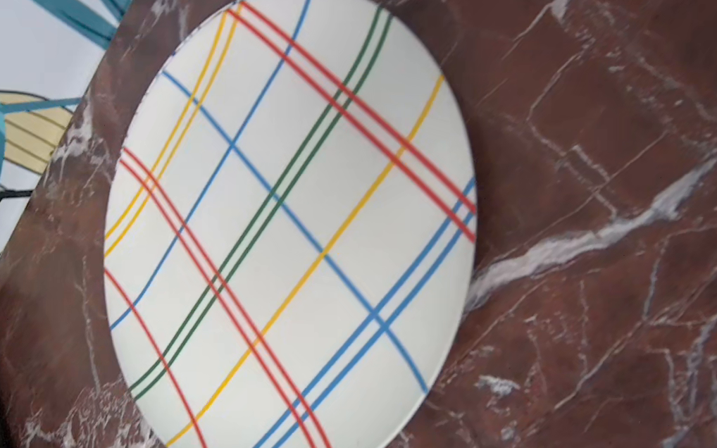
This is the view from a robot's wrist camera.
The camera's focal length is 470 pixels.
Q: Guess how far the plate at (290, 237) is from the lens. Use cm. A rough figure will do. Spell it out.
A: Twenty-six centimetres.
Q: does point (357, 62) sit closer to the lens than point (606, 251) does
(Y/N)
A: N.
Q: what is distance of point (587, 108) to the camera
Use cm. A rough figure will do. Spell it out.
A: Twenty-one centimetres.
